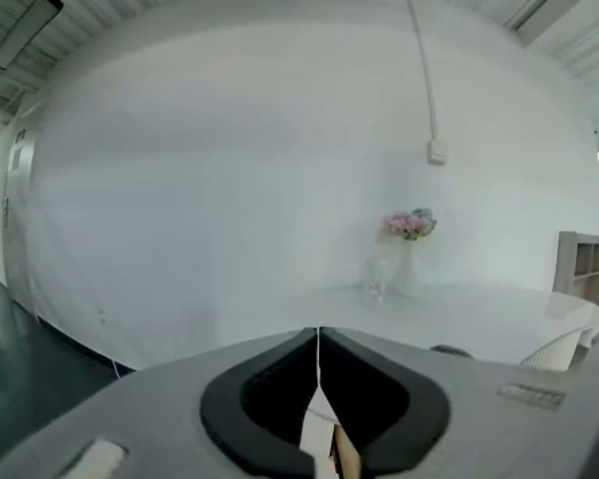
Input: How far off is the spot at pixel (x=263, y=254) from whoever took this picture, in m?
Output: Its depth is about 0.814m.
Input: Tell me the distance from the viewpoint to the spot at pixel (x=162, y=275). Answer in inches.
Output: Approximately 34.2in.
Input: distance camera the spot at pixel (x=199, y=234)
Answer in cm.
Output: It's roughly 84.0cm from the lens.
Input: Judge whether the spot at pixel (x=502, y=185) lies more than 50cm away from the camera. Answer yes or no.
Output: Yes
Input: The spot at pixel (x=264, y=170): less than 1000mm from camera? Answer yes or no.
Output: Yes
